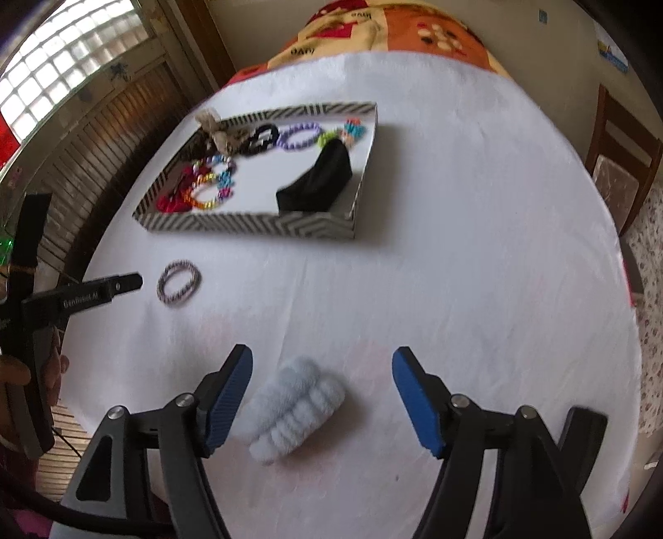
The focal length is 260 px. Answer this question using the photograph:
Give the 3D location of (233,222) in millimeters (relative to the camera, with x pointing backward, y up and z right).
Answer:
(-250, 64, -90)

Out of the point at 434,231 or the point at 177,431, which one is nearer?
the point at 177,431

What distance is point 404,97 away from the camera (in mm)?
320

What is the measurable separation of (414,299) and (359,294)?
4.7cm

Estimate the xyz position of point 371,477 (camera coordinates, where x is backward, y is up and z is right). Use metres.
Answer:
(-0.149, -0.147, 0.039)

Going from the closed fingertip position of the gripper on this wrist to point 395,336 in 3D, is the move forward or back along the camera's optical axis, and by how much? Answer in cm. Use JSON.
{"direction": "forward", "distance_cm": 6.4}

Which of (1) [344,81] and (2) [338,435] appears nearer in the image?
(2) [338,435]

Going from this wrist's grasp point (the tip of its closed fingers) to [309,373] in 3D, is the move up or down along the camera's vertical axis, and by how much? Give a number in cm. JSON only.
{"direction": "down", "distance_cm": 2.2}

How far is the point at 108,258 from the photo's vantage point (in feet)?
1.076

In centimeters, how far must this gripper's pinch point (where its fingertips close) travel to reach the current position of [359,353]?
7.3

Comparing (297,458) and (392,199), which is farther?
(392,199)

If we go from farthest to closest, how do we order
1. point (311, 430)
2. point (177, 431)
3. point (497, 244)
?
point (497, 244) > point (311, 430) > point (177, 431)

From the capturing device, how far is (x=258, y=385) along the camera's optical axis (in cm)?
19.7

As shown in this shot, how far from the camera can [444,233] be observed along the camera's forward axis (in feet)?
0.730

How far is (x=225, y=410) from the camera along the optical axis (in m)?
0.080

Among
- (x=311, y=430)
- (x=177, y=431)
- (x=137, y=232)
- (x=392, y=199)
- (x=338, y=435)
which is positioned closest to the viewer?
(x=177, y=431)

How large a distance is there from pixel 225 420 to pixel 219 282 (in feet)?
0.627

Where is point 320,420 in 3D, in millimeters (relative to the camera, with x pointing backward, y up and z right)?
(-150, -90, 0)

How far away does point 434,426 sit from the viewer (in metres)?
0.066

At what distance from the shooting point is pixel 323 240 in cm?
24.4

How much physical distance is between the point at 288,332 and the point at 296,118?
331mm

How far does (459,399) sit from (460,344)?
12.5cm

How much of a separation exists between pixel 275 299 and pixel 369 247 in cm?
9.8

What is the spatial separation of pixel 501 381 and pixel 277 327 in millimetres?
199

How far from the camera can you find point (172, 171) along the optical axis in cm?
34.8

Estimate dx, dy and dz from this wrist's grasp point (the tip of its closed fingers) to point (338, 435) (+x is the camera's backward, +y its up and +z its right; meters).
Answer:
(-0.040, -0.080, 0.013)

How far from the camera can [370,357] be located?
0.625 ft
